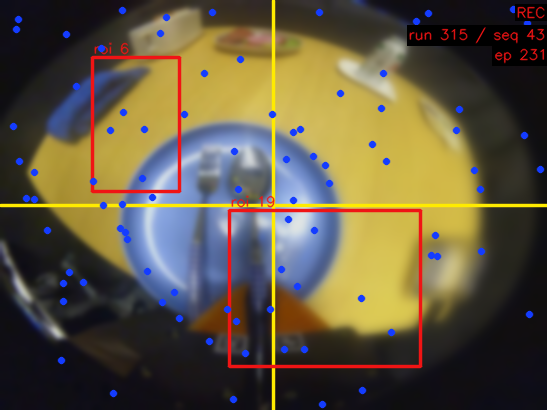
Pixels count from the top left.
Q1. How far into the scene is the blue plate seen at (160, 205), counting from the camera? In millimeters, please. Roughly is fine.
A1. 152 millimetres

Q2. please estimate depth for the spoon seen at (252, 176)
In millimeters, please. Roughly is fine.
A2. 157 millimetres

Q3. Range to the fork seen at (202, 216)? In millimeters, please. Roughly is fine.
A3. 151 millimetres

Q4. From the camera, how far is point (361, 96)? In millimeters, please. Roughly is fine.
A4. 243 millimetres

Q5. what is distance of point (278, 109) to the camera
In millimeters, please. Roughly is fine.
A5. 206 millimetres

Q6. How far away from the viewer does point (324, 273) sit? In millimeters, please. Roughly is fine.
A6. 149 millimetres

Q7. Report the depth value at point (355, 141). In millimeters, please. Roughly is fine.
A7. 213 millimetres

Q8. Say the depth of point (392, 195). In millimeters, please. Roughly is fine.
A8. 205 millimetres

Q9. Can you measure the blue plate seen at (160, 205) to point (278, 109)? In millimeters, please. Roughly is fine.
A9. 190 millimetres

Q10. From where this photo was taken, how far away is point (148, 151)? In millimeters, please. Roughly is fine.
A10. 169 millimetres

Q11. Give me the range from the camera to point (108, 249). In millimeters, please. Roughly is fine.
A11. 139 millimetres

